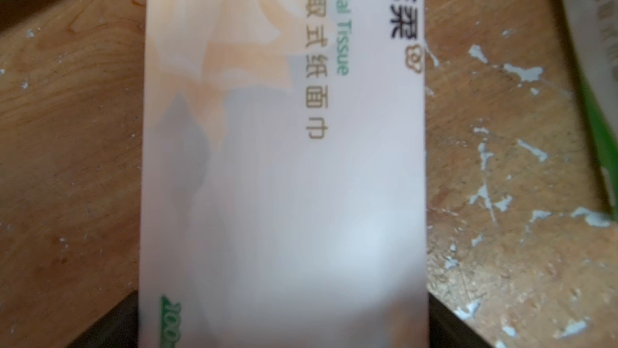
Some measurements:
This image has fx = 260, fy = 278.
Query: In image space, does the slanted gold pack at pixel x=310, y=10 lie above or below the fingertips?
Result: above
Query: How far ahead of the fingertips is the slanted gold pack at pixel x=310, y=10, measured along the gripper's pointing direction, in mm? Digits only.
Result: 19
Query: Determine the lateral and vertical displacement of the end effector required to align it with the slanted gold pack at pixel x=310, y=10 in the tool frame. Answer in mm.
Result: right: 9, up: 88
